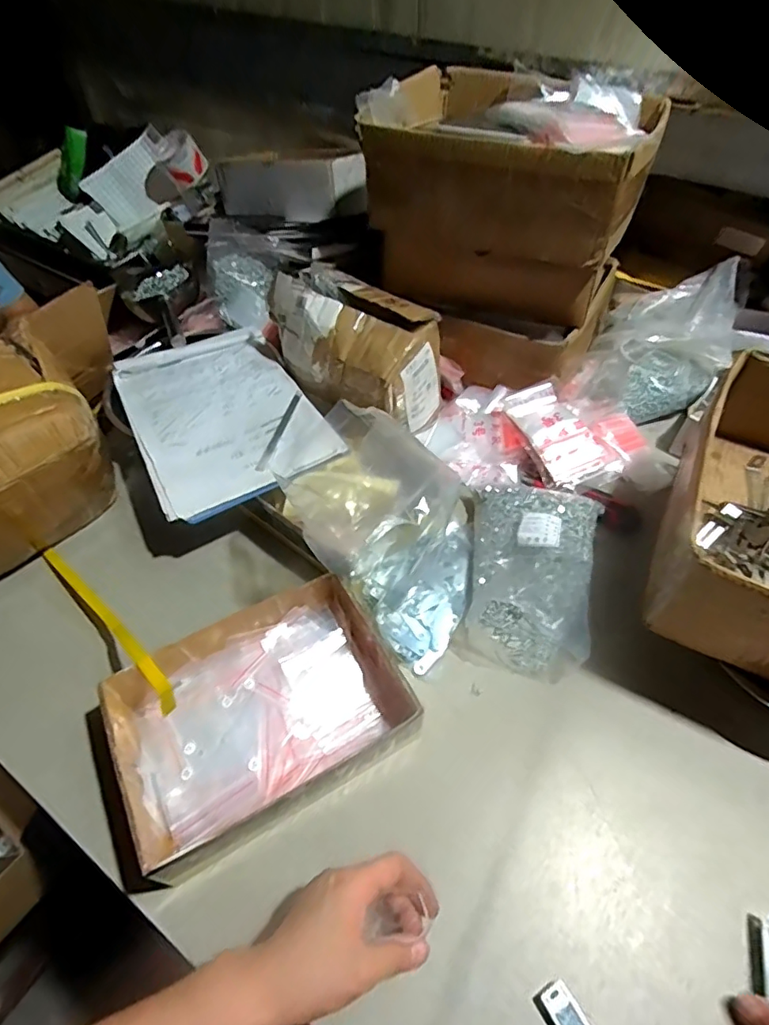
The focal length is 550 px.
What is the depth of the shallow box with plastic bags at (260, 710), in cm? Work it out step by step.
Opposite edges: (123, 810), (389, 649)
Actual span ≈ 29.6 cm
Span in pixels = √((389 − 123)² + (810 − 649)²) = 311 px
Distance = focal length × actual span / span in pixels = 550 × 29.6 / 311 = 52.3 cm
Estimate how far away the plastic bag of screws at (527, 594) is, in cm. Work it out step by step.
Opposite edges: (547, 489), (521, 675)
Actual span ≈ 21.1 cm
Span in pixels = √((547 − 521)² + (675 − 489)²) = 188 px
Distance = focal length × actual span / span in pixels = 550 × 21.1 / 188 = 61.7 cm
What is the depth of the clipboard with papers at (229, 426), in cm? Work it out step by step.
Opposite edges: (160, 506), (341, 437)
Actual span ≈ 25.4 cm
Span in pixels = √((341 − 160)² + (506 − 437)²) = 194 px
Distance = focal length × actual span / span in pixels = 550 × 25.4 / 194 = 72.0 cm
